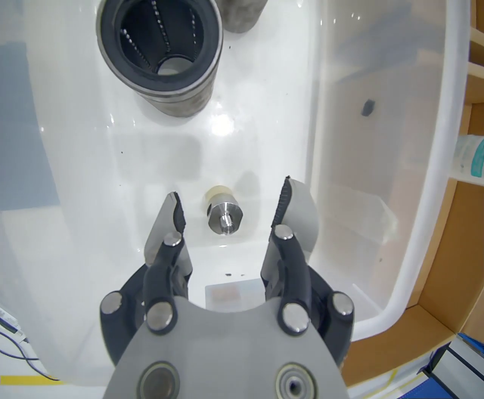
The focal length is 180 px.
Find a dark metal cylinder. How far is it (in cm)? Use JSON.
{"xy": [163, 49], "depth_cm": 11.3}
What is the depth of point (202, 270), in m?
0.183
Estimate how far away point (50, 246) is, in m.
0.153
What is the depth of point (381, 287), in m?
0.108
